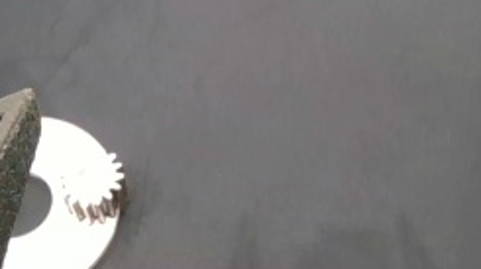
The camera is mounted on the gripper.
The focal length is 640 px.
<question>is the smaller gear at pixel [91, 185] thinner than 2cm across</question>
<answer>No.</answer>
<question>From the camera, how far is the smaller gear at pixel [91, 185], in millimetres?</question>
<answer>The depth is 410mm.</answer>
